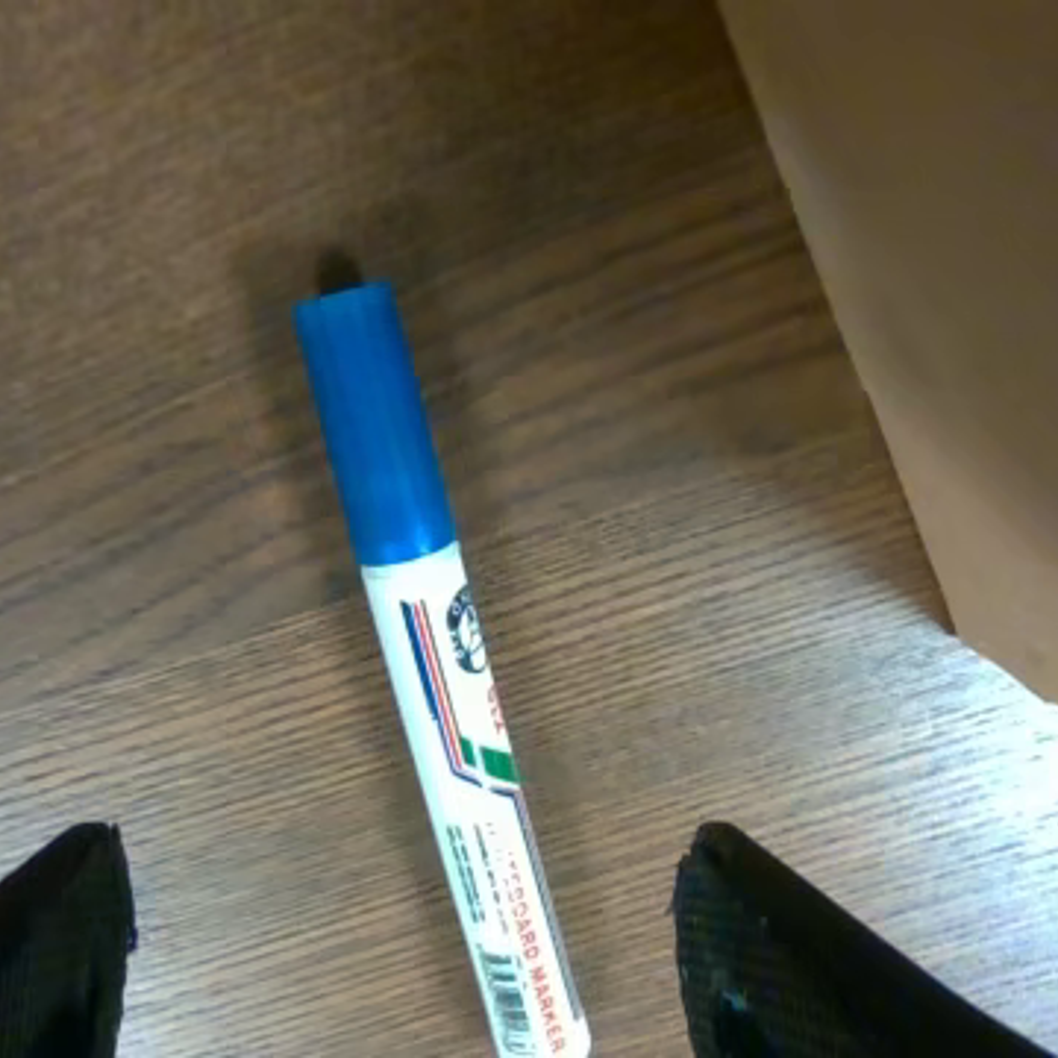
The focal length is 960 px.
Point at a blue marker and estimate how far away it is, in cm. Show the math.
Pixel: (365, 383)
Edge pixels: (395, 690), (489, 665)
Size in the image = √((489 - 395)² + (690 - 665)²) = 97 px
Actual size ≈ 1.4 cm
Depth = focal length · actual size / size in the image = 960 · 1.4 / 97 = 13.9 cm
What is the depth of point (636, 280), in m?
0.140
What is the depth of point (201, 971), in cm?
16.8
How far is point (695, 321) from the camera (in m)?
0.142
